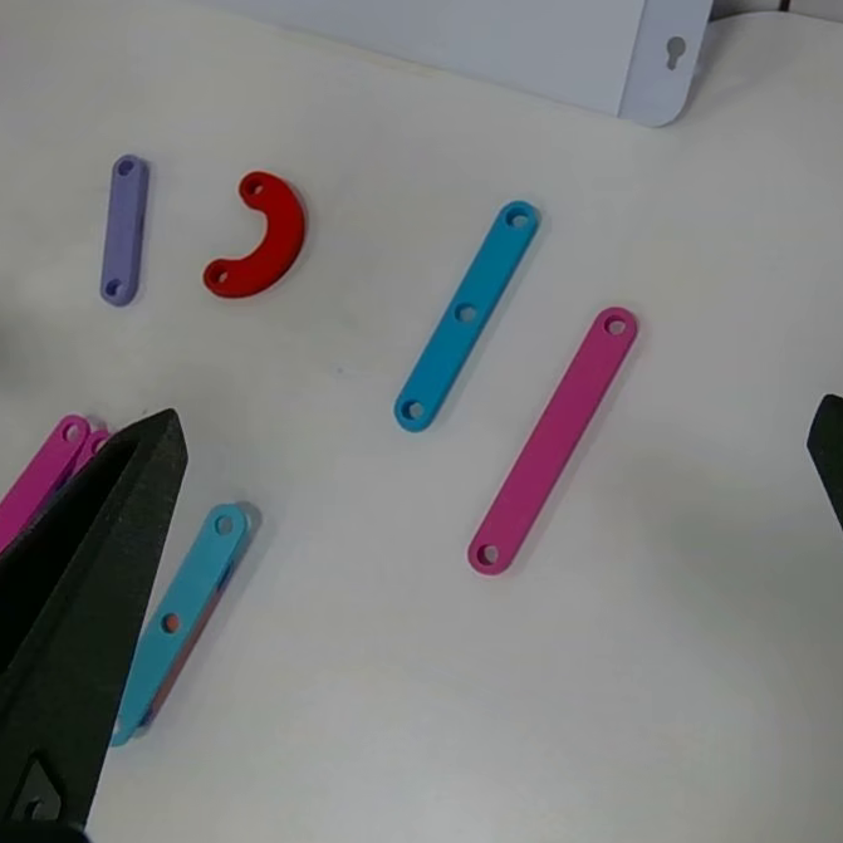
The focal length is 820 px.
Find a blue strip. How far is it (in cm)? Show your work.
Position in the image: (483, 287)
Edges: (405, 429), (527, 203)
Size in the image = √((527 − 405)² + (429 − 203)²) = 257 px
Actual size ≈ 12.0 cm
Depth = focal length × actual size / size in the image = 820 × 12.0 / 257 = 38.3 cm
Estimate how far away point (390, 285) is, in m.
0.396
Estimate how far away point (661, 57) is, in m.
0.360
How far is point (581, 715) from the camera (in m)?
0.326
